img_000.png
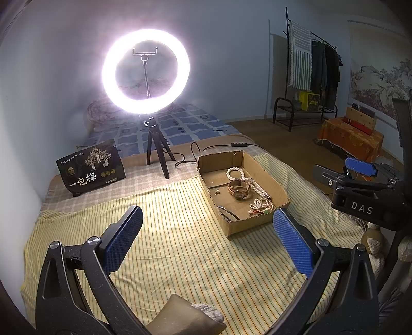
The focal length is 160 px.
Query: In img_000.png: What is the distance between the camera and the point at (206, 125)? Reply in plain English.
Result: About 1.012 meters from the camera.
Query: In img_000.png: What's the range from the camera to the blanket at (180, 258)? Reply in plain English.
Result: Roughly 0.278 meters.
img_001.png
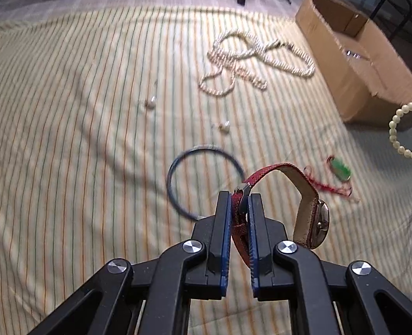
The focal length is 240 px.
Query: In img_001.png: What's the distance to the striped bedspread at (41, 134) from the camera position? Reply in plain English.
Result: The striped bedspread at (41, 134) sits about 0.198 meters away.
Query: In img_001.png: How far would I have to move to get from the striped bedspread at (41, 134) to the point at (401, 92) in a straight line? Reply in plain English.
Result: My estimate is 0.517 meters.
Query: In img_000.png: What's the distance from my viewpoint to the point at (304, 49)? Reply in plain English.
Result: Close to 1.376 meters.
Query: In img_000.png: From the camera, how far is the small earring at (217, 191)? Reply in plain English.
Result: About 0.436 meters from the camera.
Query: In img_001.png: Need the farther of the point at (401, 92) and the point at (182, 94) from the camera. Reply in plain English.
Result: It's the point at (401, 92).
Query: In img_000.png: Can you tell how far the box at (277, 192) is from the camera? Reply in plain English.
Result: That's 0.376 meters.
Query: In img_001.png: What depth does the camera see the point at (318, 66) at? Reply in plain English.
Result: It's about 0.311 meters away.
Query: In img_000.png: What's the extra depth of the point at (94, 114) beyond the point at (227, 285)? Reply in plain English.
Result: Just about 0.699 meters.
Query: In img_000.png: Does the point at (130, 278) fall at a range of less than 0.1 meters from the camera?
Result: No
